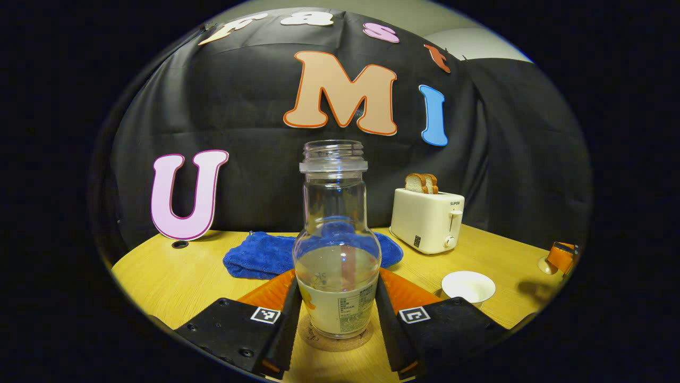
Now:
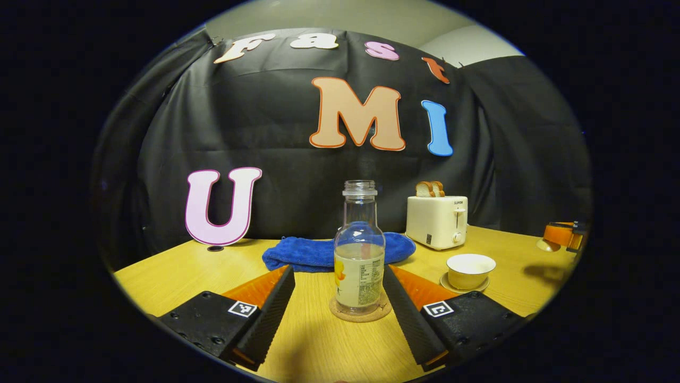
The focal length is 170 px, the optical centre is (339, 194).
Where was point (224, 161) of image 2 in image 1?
[190, 144]
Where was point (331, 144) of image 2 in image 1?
[310, 124]
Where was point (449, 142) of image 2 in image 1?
[444, 132]
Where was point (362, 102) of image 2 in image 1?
[351, 79]
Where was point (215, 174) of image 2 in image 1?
[180, 159]
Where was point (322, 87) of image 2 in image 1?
[305, 61]
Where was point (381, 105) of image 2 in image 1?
[373, 84]
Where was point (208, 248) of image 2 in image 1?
[173, 243]
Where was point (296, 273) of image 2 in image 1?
[261, 282]
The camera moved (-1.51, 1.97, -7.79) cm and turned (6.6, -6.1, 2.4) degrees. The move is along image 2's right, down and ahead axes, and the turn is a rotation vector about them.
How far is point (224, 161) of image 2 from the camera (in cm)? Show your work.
Match in image 1: (190, 144)
Lens distortion: too large to triangulate
Depth by eye: about 47.4 cm
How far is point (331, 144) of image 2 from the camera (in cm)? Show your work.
Match in image 1: (310, 124)
Lens distortion: too large to triangulate
Depth by eye: about 55.8 cm
